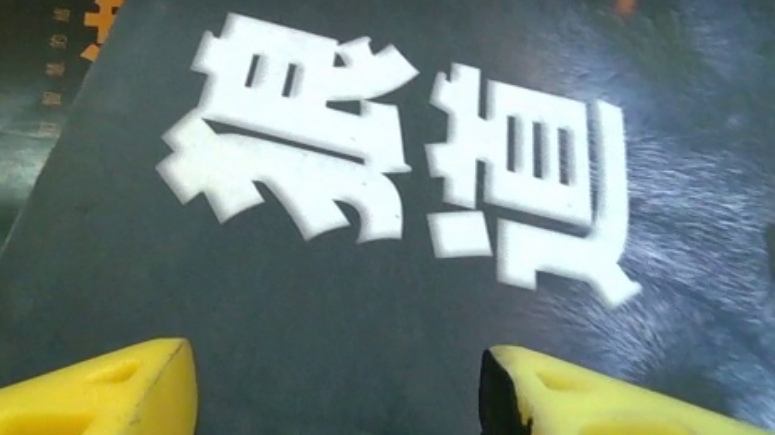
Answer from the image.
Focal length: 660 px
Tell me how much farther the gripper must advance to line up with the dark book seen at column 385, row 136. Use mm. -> 59
